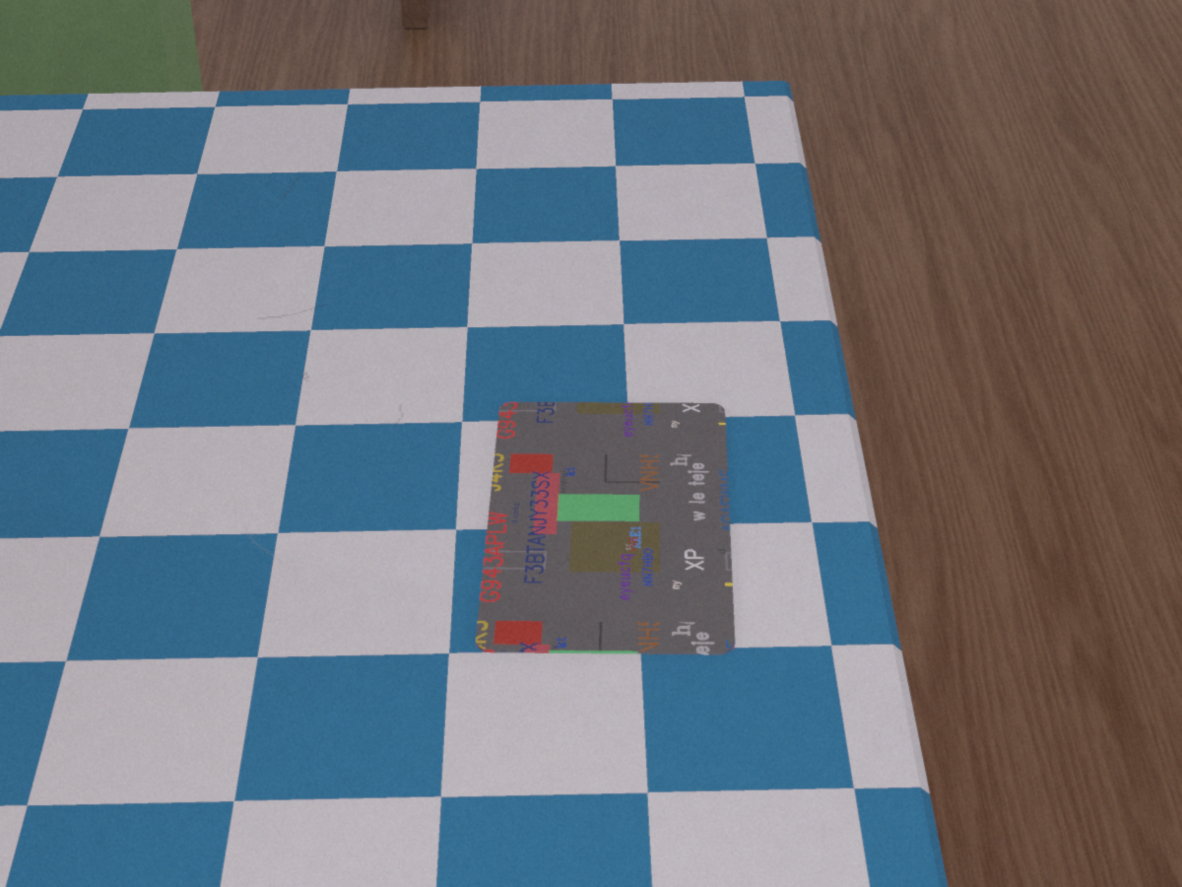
Along the viewing direction, how far away is the card @ 608,530?
17.7 inches
What's the distance from my viewpoint to the spot at pixel 538,643?
16.6 inches
Give the depth of the spot at pixel 219,567 relative to the camera.
17.5 inches
distance the spot at pixel 702,586 and the card @ 608,530
1.1 inches
So how far away from us is the spot at pixel 870,95 in this picture?
100.8 inches
What's the spatial distance between the spot at pixel 647,422 and the spot at pixel 538,643?
3.1 inches
